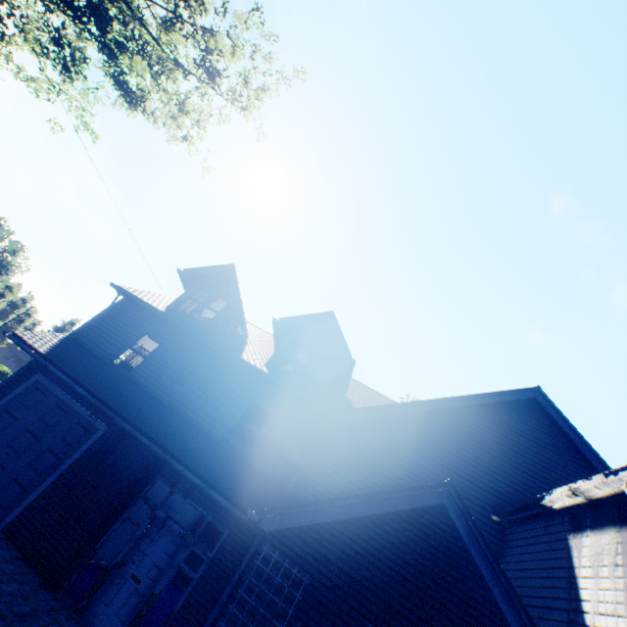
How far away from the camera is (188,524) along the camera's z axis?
15.5m

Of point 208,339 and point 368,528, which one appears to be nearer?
point 368,528

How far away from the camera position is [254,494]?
782cm

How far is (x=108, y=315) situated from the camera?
12164mm

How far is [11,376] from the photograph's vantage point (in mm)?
10219

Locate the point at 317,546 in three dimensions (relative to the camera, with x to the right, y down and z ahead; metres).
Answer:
(0.08, 4.33, 5.83)

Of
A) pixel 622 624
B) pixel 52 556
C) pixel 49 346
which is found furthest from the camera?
pixel 49 346

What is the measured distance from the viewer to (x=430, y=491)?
5.98m

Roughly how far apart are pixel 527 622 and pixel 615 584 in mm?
1449

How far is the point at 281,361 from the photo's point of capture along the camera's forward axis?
498 inches

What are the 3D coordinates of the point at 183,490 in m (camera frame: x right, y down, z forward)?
(-3.51, 4.79, 8.48)

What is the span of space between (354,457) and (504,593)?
15.0 ft

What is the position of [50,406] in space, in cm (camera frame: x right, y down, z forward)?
(-825, 290, 984)

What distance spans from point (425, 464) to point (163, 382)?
869 cm

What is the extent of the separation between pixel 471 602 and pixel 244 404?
716 centimetres

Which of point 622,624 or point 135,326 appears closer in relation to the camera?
point 622,624

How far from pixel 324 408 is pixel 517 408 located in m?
6.57

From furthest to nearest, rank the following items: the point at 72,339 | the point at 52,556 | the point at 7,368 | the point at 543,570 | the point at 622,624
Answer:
the point at 7,368 → the point at 72,339 → the point at 52,556 → the point at 543,570 → the point at 622,624

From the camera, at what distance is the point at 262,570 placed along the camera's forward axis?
5.57 meters

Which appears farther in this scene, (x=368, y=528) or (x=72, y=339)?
(x=72, y=339)

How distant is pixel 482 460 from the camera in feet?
30.7

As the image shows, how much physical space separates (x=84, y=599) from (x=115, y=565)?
2.38ft

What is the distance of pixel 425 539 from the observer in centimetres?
598
